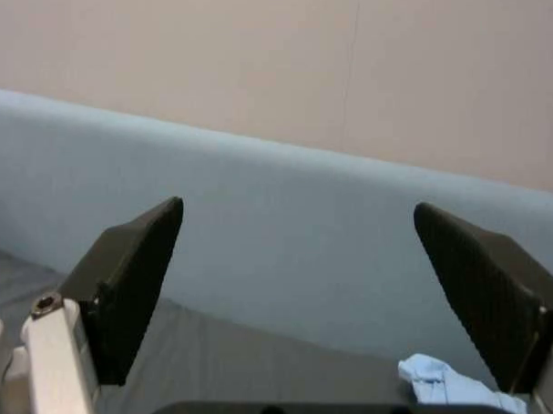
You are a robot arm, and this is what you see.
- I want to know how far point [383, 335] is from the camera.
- 30.5 in
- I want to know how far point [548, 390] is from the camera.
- 3.0 in
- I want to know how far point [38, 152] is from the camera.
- 33.5 in
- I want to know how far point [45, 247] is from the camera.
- 34.8 in
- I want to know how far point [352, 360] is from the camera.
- 28.4 in
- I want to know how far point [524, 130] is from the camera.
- 30.8 in
